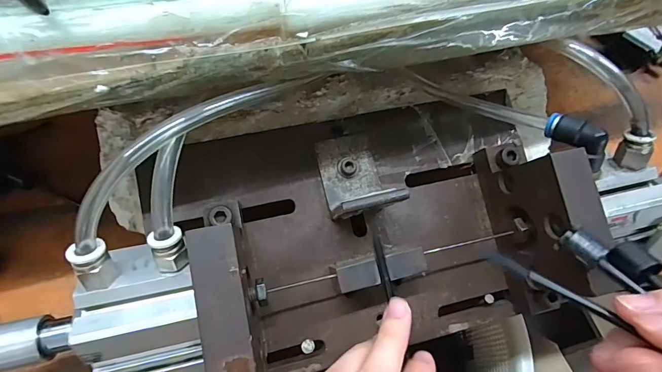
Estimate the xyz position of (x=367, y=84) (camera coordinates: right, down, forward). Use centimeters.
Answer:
(2.6, -7.2, 27.8)

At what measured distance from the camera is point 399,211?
0.817ft

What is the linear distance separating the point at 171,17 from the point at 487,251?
22.1cm

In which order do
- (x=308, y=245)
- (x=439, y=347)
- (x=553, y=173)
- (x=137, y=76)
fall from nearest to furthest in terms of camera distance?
(x=137, y=76) → (x=553, y=173) → (x=308, y=245) → (x=439, y=347)

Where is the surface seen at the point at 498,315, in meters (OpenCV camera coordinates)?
(0.105, 0.081, 0.245)

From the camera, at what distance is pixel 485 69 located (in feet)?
0.95

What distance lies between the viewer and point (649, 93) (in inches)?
14.40

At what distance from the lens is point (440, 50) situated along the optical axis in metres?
0.19

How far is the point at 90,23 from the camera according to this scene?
15.2cm

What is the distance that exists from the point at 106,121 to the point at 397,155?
0.612 ft

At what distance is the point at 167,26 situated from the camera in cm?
15.6

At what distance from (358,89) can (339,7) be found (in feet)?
0.36

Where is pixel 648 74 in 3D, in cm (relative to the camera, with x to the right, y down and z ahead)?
(30.6, -10.8, 37.7)

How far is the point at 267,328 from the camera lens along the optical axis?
9.00 inches

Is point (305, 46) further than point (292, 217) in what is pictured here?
No

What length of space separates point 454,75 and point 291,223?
0.535 feet

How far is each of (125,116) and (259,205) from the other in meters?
0.10

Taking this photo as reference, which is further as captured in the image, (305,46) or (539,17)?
(539,17)

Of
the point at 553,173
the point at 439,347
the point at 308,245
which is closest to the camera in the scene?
the point at 553,173

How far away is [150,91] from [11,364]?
13.9 cm

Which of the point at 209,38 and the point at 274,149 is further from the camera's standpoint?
the point at 274,149

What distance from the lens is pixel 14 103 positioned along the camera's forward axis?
0.15 meters

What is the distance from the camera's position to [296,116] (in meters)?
0.27
